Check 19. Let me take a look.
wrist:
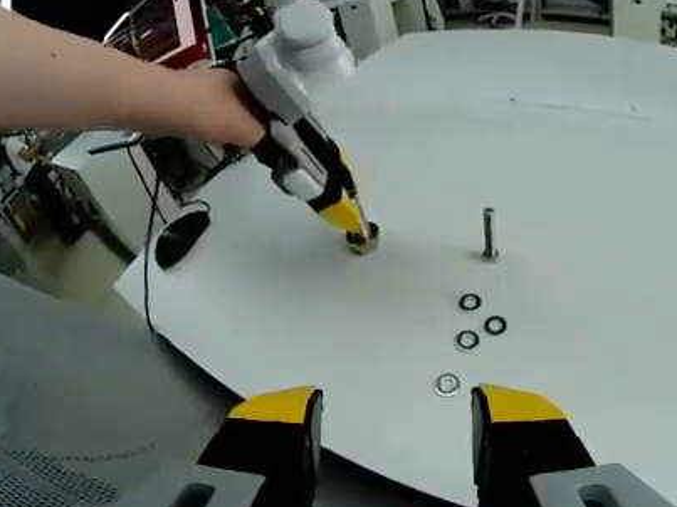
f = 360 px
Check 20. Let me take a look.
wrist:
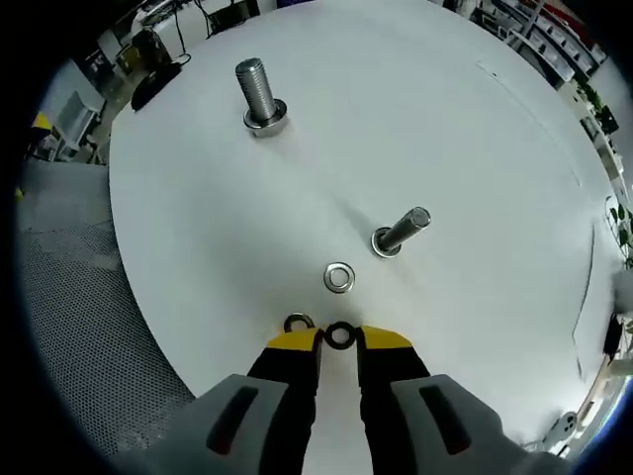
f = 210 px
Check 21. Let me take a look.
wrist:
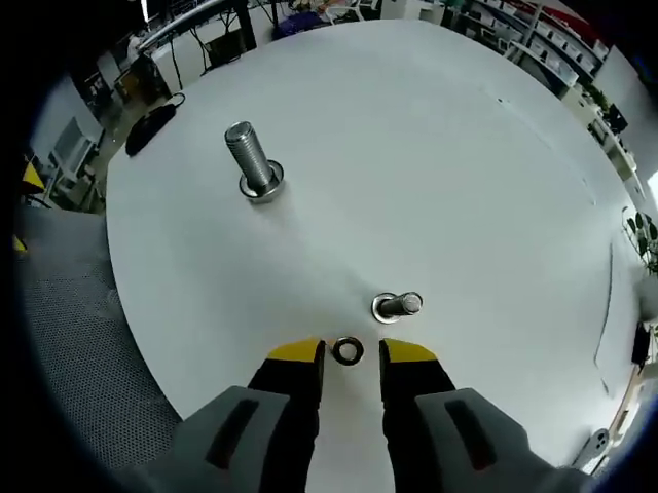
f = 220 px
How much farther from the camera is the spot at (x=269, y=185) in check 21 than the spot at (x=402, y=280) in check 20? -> 0.020 m.
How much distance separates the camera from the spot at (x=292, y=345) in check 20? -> Approximately 0.084 m.
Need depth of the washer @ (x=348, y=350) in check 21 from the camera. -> Approximately 0.128 m.
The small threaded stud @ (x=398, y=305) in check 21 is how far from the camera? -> Approximately 0.089 m.
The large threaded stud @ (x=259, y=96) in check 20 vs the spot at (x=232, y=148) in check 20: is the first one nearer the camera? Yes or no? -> Yes.
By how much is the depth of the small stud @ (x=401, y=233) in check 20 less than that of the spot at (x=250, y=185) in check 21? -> 0.055 m.
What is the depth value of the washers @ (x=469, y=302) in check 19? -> Approximately 0.293 m.
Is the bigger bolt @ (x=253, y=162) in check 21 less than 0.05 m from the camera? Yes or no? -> No.
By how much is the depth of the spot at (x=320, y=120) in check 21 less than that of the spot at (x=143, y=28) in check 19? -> 0.506 m.
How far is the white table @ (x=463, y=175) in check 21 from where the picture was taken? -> Approximately 0.174 m.
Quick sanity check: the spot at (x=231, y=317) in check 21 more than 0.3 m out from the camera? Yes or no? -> No.
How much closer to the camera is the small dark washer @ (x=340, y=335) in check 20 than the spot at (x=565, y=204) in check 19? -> 0.206 m.
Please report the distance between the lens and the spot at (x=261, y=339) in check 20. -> Approximately 0.121 m.
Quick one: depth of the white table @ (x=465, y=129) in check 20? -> Approximately 0.158 m.
